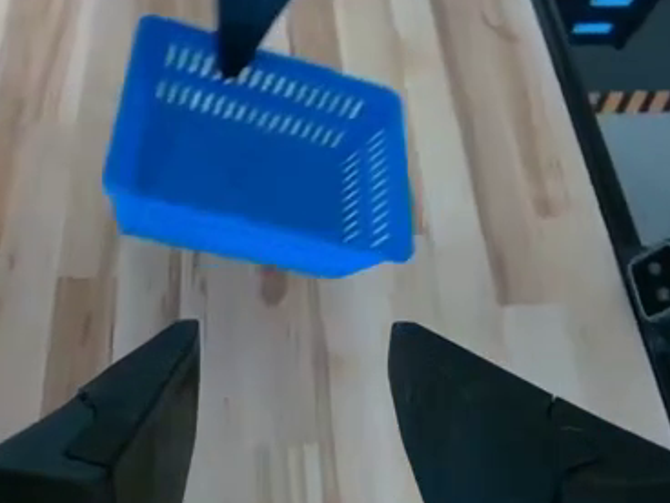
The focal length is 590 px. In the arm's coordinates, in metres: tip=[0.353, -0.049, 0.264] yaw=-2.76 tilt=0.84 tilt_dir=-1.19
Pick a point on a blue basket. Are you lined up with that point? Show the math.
Blue basket: pixel (257, 175)
Going straight down, the gripper lands at: (269, 497)
Gap right in the picture ≈ -0.008 m
Gap up in the picture ≈ 0.164 m
Picture right, in the arm's axes = (cos(yaw), sin(yaw)) = (cos(-2.76), sin(-2.76)) = (-0.928, -0.372)
Picture up, in the arm's axes = (-sin(yaw), cos(yaw)) = (0.372, -0.928)
Move = gap right · picture right + gap up · picture up = -0.008 · (-0.928, -0.372) + 0.164 · (0.372, -0.928) = (0.068, -0.149) m
Target = tip + move = (0.353, -0.049) + (0.068, -0.149) = (0.421, -0.198) m
Distance to move = √(0.068² + (-0.149)²) = 0.164 m
Lined up (within 0.02 m)? 0.164 ≥ 0.02, so no
